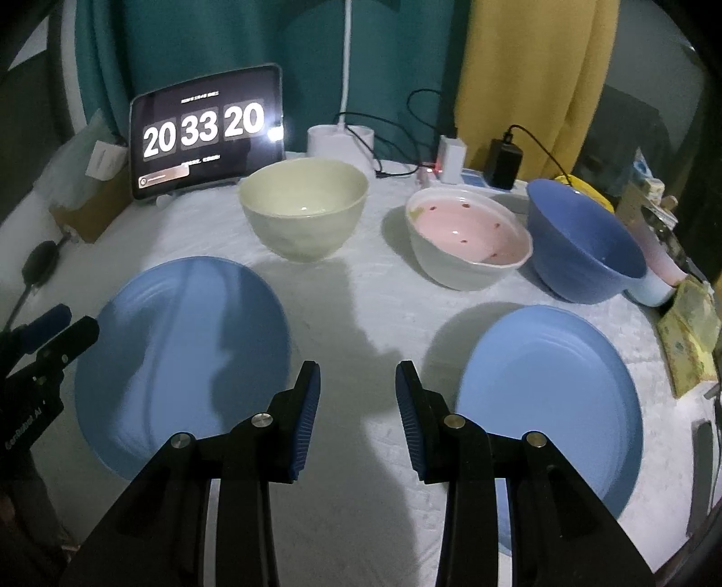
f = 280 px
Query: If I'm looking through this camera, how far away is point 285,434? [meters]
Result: Roughly 0.073 m.
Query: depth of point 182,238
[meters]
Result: 0.274 m or so.
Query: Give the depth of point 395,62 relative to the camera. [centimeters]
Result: About 28.9 cm.
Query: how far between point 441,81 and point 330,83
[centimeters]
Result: That's roughly 16.8 cm.
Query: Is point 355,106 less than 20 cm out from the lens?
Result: no
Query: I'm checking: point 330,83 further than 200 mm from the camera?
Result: yes
